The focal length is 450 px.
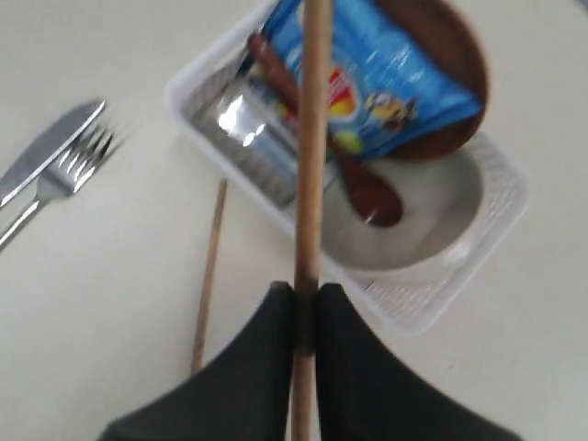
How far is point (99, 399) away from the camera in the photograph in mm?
318

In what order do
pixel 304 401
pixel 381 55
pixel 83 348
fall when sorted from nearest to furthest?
pixel 304 401, pixel 381 55, pixel 83 348

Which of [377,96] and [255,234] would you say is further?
[255,234]

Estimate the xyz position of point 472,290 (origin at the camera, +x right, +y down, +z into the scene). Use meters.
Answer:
(0.155, 0.077, 0.393)

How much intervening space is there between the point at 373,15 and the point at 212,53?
0.447 feet

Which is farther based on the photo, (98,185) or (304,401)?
(98,185)

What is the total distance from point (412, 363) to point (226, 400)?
0.348 meters

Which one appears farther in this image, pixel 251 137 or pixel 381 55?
pixel 251 137

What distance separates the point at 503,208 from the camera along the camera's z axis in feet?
1.310

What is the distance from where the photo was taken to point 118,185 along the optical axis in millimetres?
325

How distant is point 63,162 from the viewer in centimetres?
31.6

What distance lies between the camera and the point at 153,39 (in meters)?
0.337

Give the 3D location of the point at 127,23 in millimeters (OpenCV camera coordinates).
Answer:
(-121, -130, 333)

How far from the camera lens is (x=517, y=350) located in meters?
0.401

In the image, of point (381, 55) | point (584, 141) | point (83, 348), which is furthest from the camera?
point (584, 141)

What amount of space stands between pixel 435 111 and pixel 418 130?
0.76 inches

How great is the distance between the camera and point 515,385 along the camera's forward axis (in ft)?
1.312

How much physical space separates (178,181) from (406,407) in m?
0.293

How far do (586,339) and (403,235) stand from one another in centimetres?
20.9

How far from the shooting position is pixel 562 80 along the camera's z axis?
42.5 centimetres

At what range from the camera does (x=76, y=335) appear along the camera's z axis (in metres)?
0.315

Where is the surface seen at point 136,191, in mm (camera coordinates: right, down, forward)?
(-113, -7, 328)

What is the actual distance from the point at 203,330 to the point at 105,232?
10.0 centimetres
